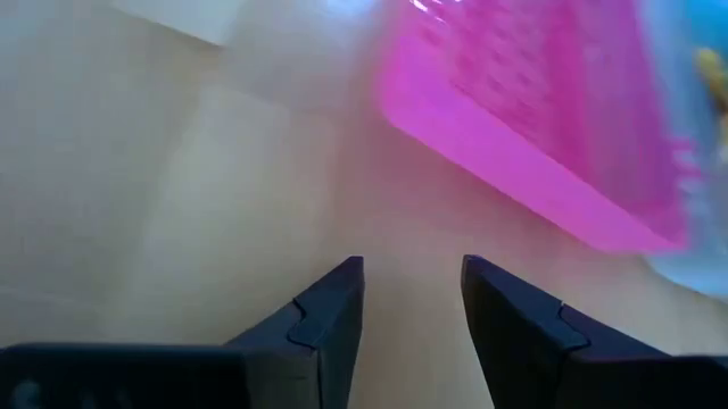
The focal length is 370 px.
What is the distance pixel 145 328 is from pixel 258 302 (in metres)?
0.026

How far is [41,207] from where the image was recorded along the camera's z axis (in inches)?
3.39

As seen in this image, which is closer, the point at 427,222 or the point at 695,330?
the point at 427,222

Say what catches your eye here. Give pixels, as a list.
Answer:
- bright pink dotted lid [535,108]

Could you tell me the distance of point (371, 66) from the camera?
0.477ft

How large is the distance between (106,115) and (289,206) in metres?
0.055

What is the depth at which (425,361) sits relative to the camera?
0.107 m

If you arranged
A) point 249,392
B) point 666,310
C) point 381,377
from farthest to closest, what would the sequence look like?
1. point 666,310
2. point 381,377
3. point 249,392

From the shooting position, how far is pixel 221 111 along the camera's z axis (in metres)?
0.114

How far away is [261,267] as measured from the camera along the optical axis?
100mm

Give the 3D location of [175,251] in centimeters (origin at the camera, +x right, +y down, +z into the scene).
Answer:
(-4.9, 1.1, 9.3)

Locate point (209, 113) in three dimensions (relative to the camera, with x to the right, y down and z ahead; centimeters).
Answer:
(-4.8, -2.9, 11.2)

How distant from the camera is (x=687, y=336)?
15.9 centimetres

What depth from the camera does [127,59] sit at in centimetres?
10.9

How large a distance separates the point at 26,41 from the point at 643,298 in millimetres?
236

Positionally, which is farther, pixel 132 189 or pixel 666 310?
pixel 666 310

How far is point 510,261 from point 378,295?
5.6cm

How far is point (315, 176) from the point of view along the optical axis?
0.117m
